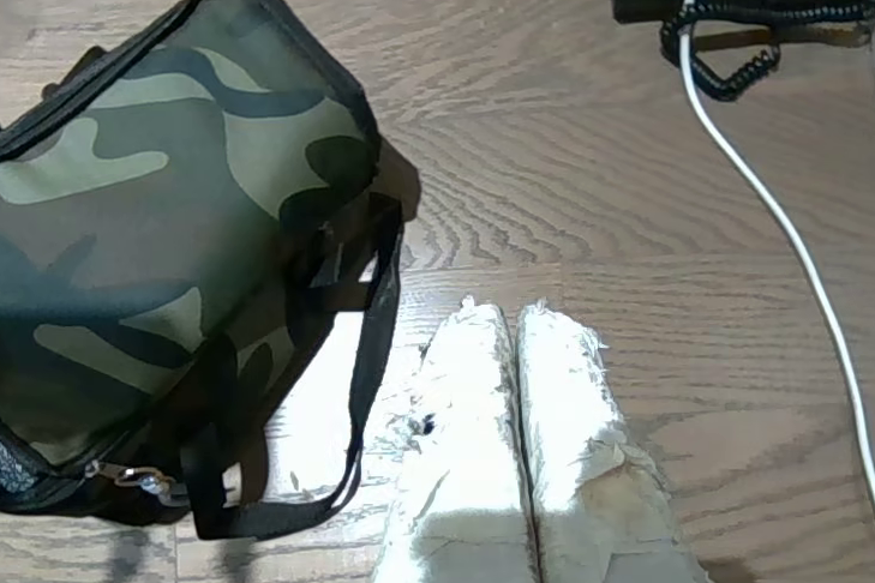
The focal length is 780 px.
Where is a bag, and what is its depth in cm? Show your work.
Position in the image: (127, 230)
Edges: (67, 515), (158, 17)
Span in the image = √((158 − 67)² + (515 − 17)²) = 506 px
True span ≈ 32.7 cm
Depth = focal length × true span ÷ span in the image = 780 × 32.7 ÷ 506 = 50.4 cm
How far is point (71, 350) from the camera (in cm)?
47.7
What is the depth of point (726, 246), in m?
0.637
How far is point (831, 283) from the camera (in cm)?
62.8
